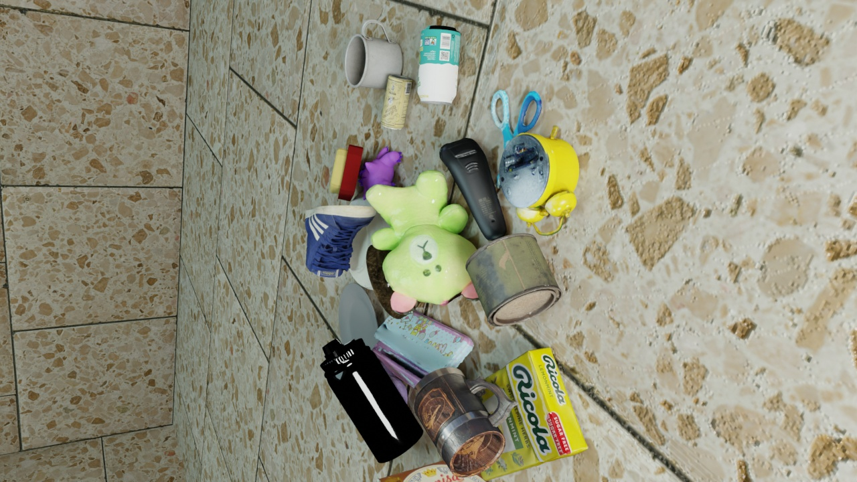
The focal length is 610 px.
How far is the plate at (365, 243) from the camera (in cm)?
111.0
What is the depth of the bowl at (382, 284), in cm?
93.2
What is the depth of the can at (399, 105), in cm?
97.8
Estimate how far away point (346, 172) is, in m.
1.053
